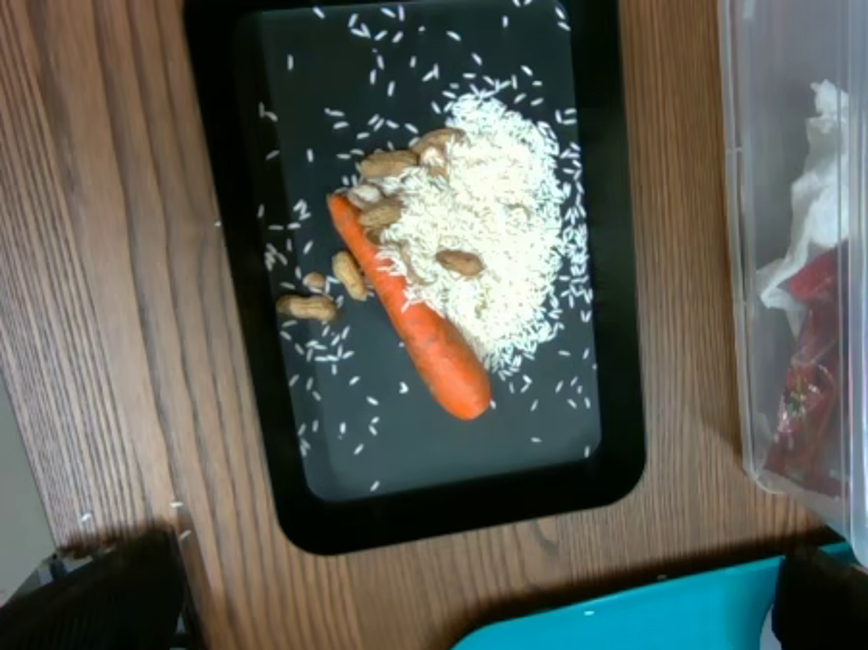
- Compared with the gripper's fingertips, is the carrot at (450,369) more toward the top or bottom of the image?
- top
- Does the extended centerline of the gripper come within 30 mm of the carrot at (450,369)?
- no
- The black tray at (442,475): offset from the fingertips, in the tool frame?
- 21 mm left, 142 mm down, 208 mm forward
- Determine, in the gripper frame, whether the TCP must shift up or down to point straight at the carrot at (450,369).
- down
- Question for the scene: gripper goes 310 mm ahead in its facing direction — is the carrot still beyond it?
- no
